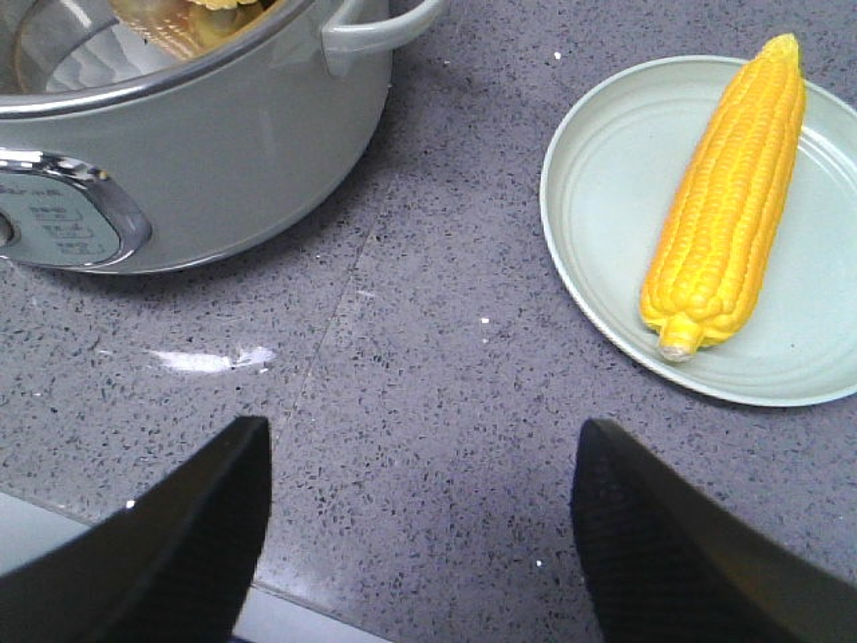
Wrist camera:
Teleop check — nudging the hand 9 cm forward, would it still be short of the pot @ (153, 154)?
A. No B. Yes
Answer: B
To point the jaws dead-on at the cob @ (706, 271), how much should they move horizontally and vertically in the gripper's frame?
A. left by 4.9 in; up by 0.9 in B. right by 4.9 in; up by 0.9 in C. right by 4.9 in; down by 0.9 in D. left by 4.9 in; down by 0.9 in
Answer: C
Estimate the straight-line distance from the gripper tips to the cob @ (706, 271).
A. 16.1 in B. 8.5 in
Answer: B
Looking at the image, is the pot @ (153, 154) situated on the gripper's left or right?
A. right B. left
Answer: B
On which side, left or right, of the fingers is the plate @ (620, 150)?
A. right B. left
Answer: A
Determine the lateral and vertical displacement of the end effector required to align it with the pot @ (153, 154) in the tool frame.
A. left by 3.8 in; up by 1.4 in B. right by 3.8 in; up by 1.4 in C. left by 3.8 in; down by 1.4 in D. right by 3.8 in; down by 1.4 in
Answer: A
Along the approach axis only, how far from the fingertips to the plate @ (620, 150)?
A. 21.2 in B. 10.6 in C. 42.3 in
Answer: B
